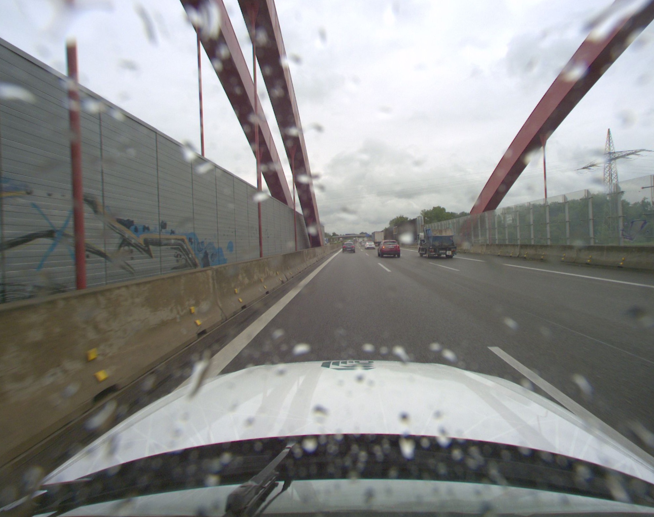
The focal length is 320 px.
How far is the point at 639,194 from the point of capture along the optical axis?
46.6ft

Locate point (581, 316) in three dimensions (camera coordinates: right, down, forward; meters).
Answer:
(4.93, 1.10, 6.02)

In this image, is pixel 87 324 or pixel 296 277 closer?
pixel 87 324

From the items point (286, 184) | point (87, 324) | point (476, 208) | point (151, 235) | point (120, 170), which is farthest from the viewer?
point (476, 208)

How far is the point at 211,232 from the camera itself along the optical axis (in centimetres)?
1230

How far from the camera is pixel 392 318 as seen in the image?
20.4 ft

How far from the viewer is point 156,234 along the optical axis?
29.0 feet

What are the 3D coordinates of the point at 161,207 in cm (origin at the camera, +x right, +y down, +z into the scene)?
(-461, -144, 912)

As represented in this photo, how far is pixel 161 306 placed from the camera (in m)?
4.43

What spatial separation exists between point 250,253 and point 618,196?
19.1 metres

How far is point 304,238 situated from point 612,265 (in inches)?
1090

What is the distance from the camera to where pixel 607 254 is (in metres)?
15.1

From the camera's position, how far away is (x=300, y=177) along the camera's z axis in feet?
92.2

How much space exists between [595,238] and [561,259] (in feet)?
6.70

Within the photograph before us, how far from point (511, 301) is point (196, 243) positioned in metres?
9.69

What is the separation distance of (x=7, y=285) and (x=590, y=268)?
1993 centimetres

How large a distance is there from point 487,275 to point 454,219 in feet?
97.3

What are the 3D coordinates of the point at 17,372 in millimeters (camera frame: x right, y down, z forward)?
(-2321, 842, 2592)

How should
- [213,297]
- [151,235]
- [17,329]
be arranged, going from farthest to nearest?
[151,235], [213,297], [17,329]

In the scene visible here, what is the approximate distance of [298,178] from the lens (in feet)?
92.8

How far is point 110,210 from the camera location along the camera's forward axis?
7.21 m

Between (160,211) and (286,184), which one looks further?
(286,184)

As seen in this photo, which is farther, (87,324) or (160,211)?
(160,211)
